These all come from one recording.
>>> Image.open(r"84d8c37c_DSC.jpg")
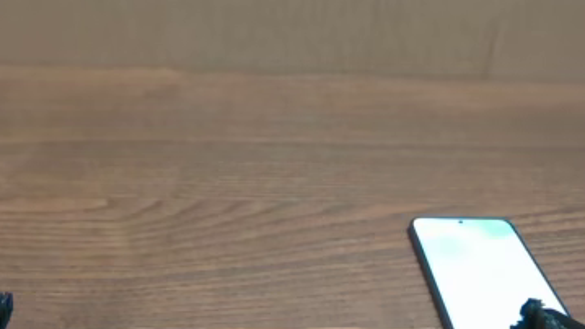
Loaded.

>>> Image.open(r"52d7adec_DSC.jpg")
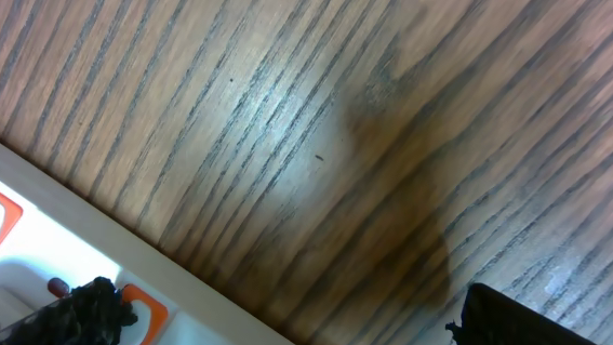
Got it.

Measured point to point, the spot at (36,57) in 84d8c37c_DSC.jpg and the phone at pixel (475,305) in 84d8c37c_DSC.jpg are 505 mm apart.
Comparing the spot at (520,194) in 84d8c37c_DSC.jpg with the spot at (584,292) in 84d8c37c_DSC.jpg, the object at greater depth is the spot at (520,194) in 84d8c37c_DSC.jpg.
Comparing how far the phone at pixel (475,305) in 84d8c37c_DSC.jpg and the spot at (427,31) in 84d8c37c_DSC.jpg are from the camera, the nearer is the phone at pixel (475,305) in 84d8c37c_DSC.jpg.
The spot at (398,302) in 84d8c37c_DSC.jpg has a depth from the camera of 330 mm.
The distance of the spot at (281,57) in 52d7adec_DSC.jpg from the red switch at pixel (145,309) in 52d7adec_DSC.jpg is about 84 mm.
